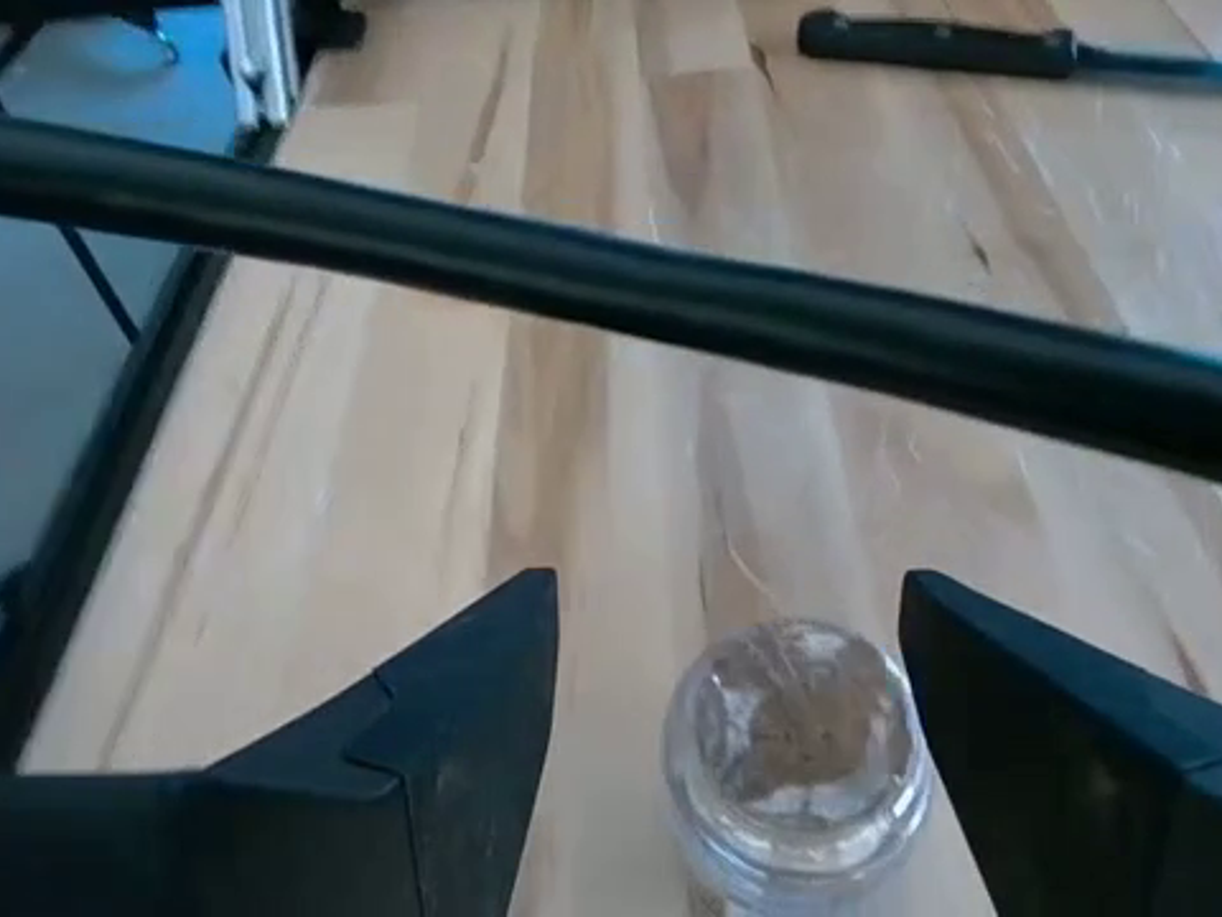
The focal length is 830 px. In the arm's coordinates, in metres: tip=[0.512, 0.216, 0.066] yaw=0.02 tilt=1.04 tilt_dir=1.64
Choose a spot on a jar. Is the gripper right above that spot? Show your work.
Jar: at (800, 742)
Where the gripper would land: (736, 646)
Gap right in the image ≈ 0.008 m
Gap up in the image ≈ -0.013 m
Image right, in the arm's axes = (cos(yaw), sin(yaw)) = (cos(0.02), sin(0.02)) = (1.000, 0.020)
Image up, in the arm's axes = (-sin(yaw), cos(yaw)) = (-0.020, 1.000)
Move = gap right * image right + gap up * image up = 0.008 * (1.000, 0.020) + (-0.013) * (-0.020, 1.000) = (0.008, -0.013) m
Target = tip + move = (0.512, 0.216) + (0.008, -0.013) = (0.520, 0.203) m
Length of the move = sqrt(0.008^2 + (-0.013)^2) = 0.015 m
Lined up (within 0.02 m)? 0.015 < 0.02, so yes
